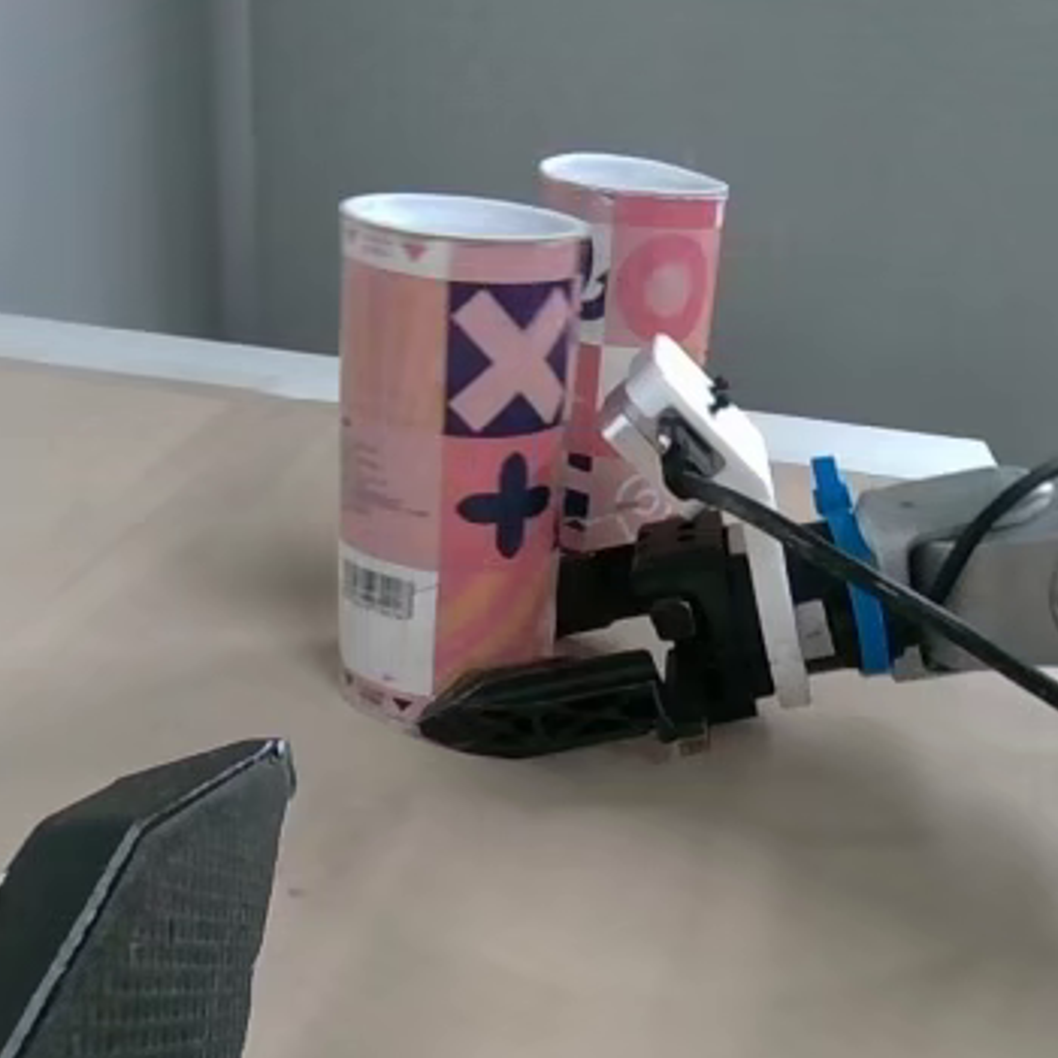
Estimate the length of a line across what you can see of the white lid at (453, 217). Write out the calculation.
True size ≈ 6.7 cm
Endpoints: (342, 206), (583, 230)
Apparent size = √((583 − 342)² + (230 − 206)²) = 242 px
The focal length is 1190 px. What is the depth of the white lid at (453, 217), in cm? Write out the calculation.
Distance = focal length × true size ÷ apparent size = 1190 × 6.7 ÷ 242 = 32.9 cm
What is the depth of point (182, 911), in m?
0.079
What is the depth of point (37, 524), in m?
0.468
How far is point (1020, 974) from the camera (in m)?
0.294
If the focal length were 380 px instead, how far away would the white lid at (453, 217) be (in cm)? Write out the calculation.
Distance = focal length × true size ÷ apparent size = 380 × 6.7 ÷ 242 = 10.5 cm
